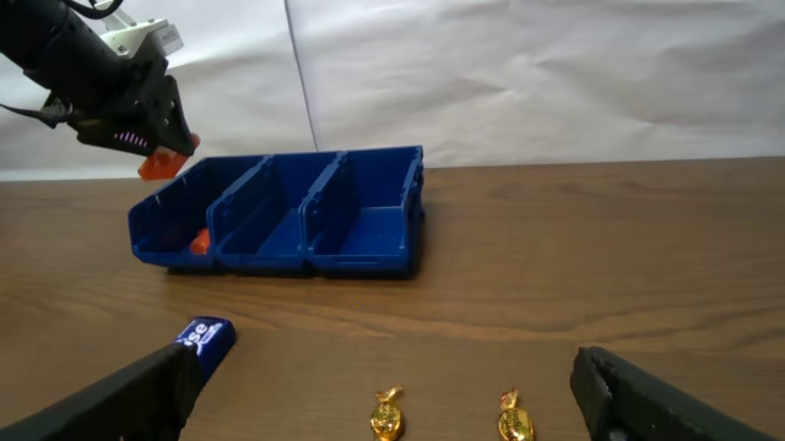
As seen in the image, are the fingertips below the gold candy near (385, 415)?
no
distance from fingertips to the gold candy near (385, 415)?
7.4 in
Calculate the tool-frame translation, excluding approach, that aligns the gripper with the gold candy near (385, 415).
0.2 in to the left; 6.3 in down
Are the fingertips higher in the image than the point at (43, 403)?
yes
